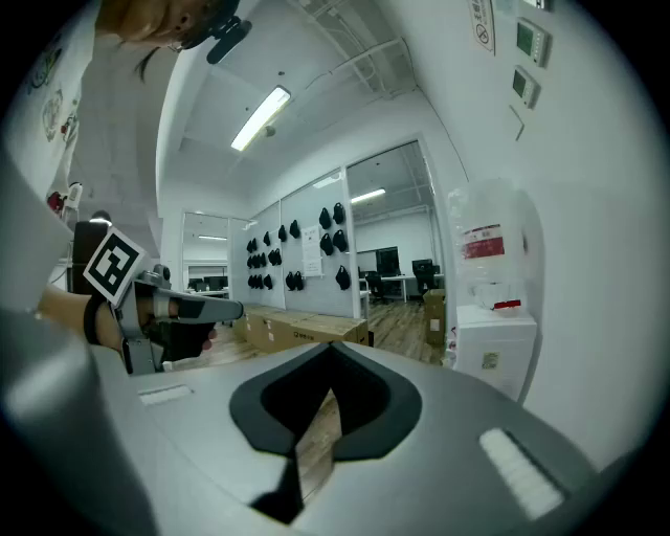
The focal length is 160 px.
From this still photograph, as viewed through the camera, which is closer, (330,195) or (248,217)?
(330,195)

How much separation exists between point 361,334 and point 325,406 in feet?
2.32

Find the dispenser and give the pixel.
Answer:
(492, 347)

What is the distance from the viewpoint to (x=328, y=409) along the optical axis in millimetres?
974

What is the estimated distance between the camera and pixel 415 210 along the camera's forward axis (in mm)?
3890

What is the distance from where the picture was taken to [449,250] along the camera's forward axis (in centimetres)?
107.9

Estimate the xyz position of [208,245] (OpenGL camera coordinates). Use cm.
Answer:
(-363.3, 54.9, -382.0)

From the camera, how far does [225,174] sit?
2.52 meters

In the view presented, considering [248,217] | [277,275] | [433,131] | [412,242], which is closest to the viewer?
[433,131]

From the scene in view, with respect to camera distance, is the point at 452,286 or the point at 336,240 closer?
the point at 452,286

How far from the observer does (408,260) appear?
158.21 inches

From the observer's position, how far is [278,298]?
2432mm

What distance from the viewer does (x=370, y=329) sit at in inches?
101.40

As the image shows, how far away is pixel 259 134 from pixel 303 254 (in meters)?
1.78

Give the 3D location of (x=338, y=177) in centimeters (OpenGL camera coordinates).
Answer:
(3.5, 104.7, -176.2)

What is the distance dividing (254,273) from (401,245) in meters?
3.66

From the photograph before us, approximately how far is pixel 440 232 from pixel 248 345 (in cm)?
283.7

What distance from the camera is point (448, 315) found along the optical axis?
1.09 m
